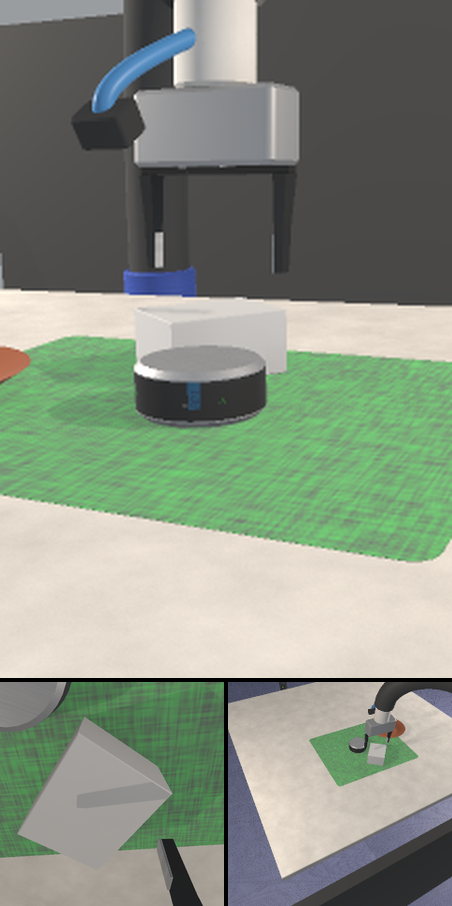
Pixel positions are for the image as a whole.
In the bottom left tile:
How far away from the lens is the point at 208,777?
0.194m

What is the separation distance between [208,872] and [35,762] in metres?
0.232

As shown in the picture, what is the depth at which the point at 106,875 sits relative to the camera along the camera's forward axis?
25.7 centimetres

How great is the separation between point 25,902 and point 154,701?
0.942 feet

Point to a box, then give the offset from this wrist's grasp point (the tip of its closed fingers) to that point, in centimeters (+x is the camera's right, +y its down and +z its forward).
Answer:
(94,797), offset (1.1, -2.7, 2.0)

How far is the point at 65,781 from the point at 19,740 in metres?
0.066

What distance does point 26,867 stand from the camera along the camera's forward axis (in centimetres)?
24.7

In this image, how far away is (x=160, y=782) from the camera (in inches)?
5.84

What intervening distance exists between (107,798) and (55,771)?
0.128 ft

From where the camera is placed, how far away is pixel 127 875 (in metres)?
0.258

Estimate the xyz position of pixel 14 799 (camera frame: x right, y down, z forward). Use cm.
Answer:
(-9.2, 0.5, 19.9)

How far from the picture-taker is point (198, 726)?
171 mm

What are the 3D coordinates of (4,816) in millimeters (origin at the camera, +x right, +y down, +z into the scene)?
(-107, 22, 209)

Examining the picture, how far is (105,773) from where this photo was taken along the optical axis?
5.35 inches

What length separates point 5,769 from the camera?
0.602ft
